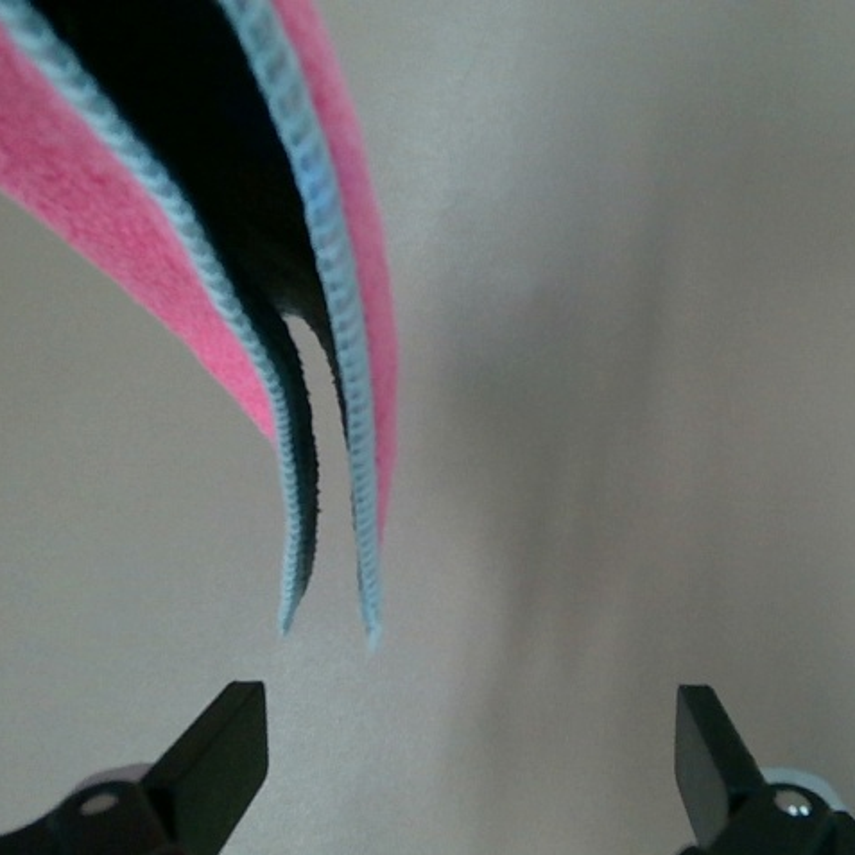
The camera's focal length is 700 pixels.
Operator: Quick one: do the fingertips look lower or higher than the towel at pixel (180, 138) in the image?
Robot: Lower.
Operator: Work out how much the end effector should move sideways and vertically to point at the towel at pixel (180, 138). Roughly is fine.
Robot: Left 0.04 m, up 0.11 m.
